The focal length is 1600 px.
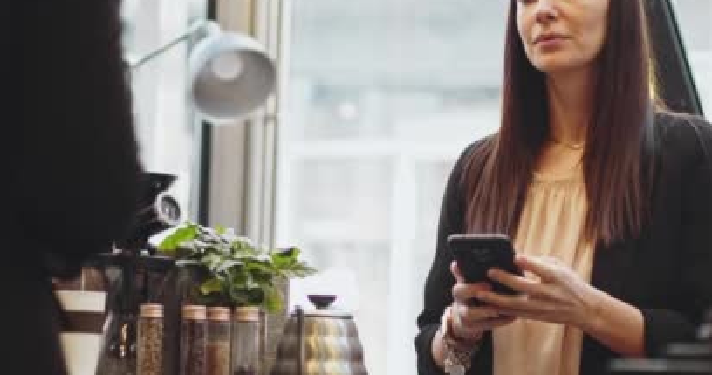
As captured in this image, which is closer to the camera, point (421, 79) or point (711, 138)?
point (711, 138)

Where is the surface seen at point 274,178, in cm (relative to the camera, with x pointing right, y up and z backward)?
(-27, 3, -537)

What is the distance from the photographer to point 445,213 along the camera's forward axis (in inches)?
113

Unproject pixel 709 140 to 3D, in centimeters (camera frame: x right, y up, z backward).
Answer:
(59, 8, -267)

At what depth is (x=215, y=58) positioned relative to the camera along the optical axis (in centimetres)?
466

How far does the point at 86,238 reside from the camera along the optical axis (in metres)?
1.52

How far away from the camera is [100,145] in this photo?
1472 millimetres

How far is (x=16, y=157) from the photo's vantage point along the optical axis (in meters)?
1.46

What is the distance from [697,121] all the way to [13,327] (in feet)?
5.18

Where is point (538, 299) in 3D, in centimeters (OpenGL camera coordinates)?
(27, -17, -241)

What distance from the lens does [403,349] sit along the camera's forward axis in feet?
28.4

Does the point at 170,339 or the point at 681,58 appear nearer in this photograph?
the point at 170,339

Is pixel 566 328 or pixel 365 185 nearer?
pixel 566 328

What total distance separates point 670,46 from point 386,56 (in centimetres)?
546

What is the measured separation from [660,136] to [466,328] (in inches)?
19.5

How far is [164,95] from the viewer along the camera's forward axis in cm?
524

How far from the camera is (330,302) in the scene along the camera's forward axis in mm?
2899

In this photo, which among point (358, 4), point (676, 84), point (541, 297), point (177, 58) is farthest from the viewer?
point (358, 4)

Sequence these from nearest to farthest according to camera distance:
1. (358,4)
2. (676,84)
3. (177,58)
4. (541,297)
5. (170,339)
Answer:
(541,297) < (170,339) < (676,84) < (177,58) < (358,4)

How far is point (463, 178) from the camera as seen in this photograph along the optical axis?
2859 millimetres

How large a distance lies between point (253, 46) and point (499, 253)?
96.7 inches

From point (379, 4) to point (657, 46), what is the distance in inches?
206

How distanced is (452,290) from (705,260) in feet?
1.35
